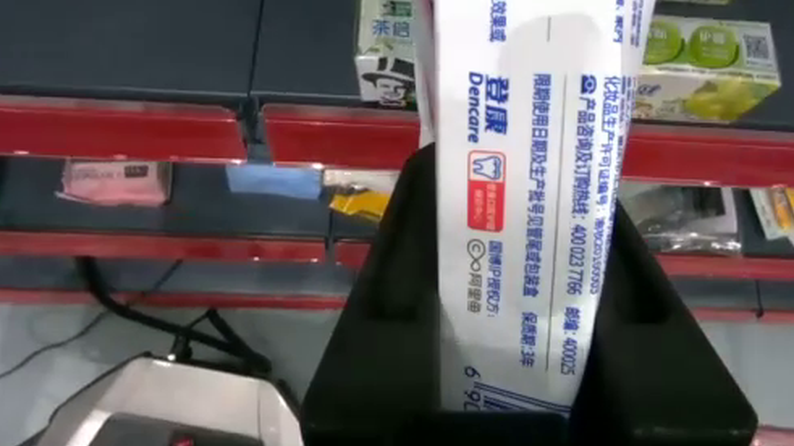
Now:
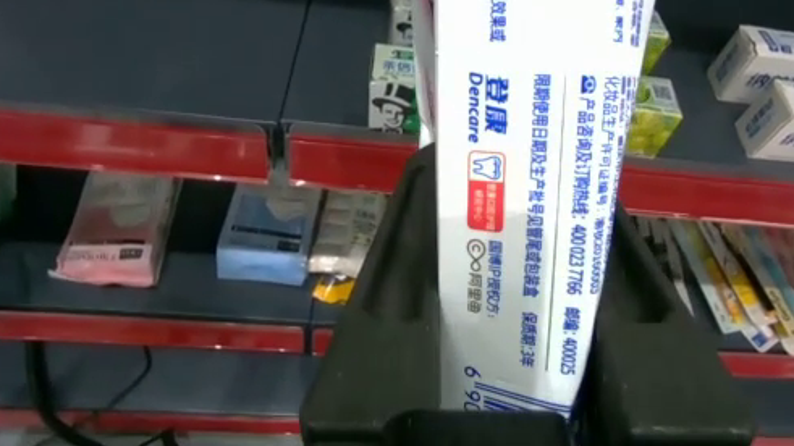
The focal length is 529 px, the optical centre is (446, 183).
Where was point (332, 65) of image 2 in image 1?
[312, 2]
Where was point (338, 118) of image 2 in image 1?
[322, 84]
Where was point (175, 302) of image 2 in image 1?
[190, 218]
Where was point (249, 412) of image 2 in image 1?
[285, 292]
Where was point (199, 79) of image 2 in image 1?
[142, 37]
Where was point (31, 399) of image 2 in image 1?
[83, 284]
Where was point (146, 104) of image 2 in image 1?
[79, 79]
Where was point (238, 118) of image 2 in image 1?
[196, 94]
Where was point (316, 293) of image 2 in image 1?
[334, 204]
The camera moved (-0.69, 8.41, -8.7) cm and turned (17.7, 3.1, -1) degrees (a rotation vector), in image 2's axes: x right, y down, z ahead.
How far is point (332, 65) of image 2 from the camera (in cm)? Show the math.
In image 1: (312, 2)
Lens distortion: small
Without the rotation = (312, 2) rotated by (-17.7, -3.1, 1) degrees = (291, 168)
Disparity in y = 168 - 65 = 103 px
Pixels from centre = 168 - 183 = -15 px
Depth = (focal length · move down - pixels from centre · move ahead) / disparity = (529 · 8.41 - (-15) · (-8.7)) / 103 = (4448.89 - 130.5) / 103 = 4318.39 / 103 = 41.9 cm
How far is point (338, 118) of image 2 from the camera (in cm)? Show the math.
In image 1: (322, 84)
Lens distortion: small
Without the rotation = (322, 84) rotated by (-17.7, -3.1, 1) degrees = (293, 246)
Disparity in y = 246 - 118 = 128 px
Pixels from centre = 246 - 183 = 63 px
Depth = (focal length · move down - pixels from centre · move ahead) / disparity = (529 · 8.41 - 63 · (-8.7)) / 128 = (4448.89 - (-548.1)) / 128 = 4996.99 / 128 = 39.0 cm
